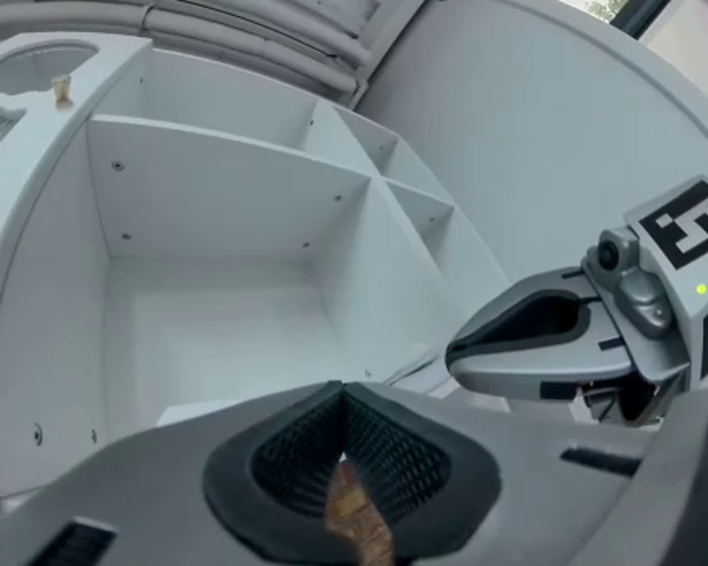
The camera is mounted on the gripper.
How much farther the spot at pixel (480, 112) is than the spot at pixel (212, 211) from the camera: 50.0 cm.
